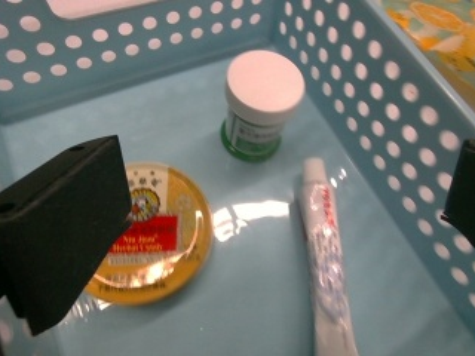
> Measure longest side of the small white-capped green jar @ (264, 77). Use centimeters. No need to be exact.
7 centimeters.
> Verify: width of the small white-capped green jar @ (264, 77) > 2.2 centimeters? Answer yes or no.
Yes.
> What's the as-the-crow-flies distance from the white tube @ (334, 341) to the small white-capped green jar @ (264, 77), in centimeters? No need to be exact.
13 centimeters.
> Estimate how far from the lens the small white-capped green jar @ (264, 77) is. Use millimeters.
164 millimeters.
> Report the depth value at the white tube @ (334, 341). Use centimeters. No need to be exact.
15 centimeters.
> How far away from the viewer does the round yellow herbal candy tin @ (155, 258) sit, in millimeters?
150 millimeters.
